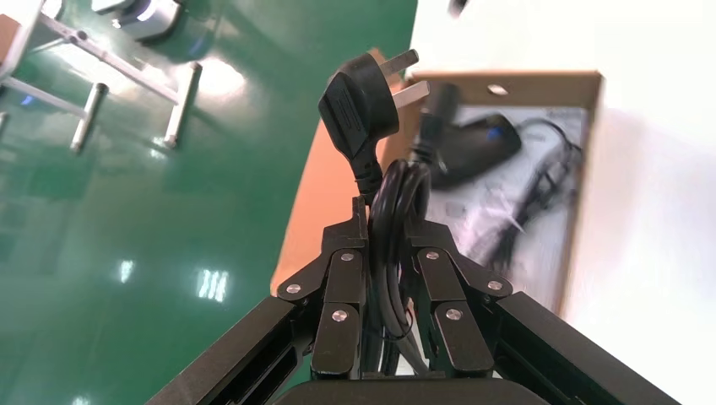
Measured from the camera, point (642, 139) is 35cm away.
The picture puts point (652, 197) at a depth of 34cm.
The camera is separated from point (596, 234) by 35cm.
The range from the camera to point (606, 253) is 35cm.
